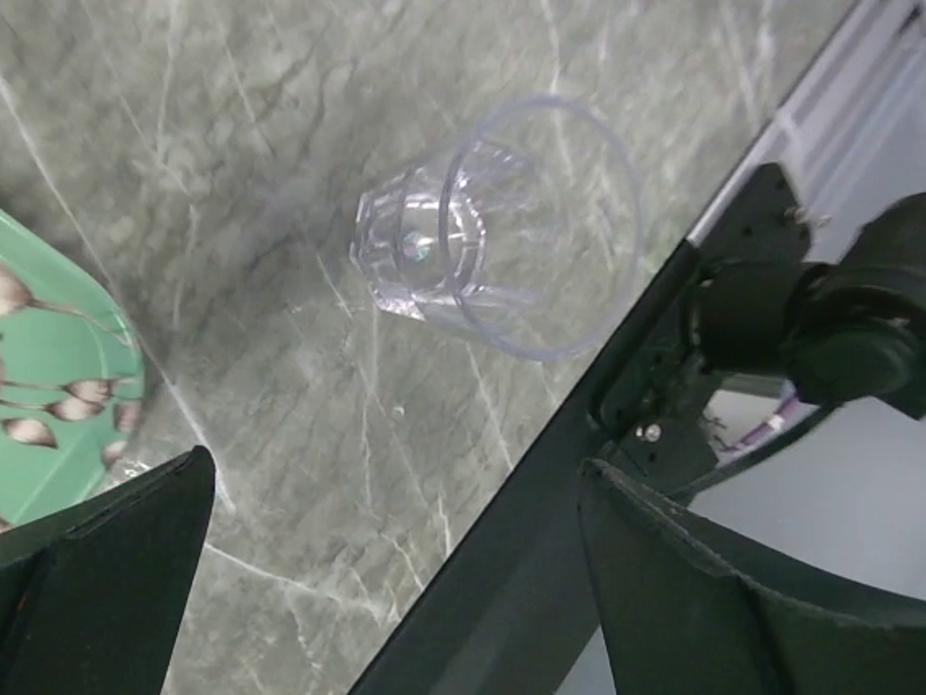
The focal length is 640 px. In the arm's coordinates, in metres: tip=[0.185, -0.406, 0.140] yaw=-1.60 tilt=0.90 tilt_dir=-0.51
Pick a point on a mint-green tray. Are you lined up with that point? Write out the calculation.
Mint-green tray: pixel (20, 359)
Where the gripper would land if lowered straight down: (248, 408)
Offset right in the image ≈ -0.079 m
Offset up in the image ≈ 0.021 m
Image right, in the arm's axes = (cos(yaw), sin(yaw)) = (cos(-1.60), sin(-1.60)) = (-0.029, -1.000)
Image up, in the arm's axes = (-sin(yaw), cos(yaw)) = (1.000, -0.029)
Move = offset right × image right + offset up × image up = -0.079 × (-0.029, -1.000) + 0.021 × (1.000, -0.029) = (0.023, 0.078) m
Goal = tip + move = (0.185, -0.406) + (0.023, 0.078) = (0.208, -0.328) m
Length of the move = √(0.023² + 0.078²) = 0.081 m
Lined up (within 0.02 m)? 0.081 ≥ 0.02, so no
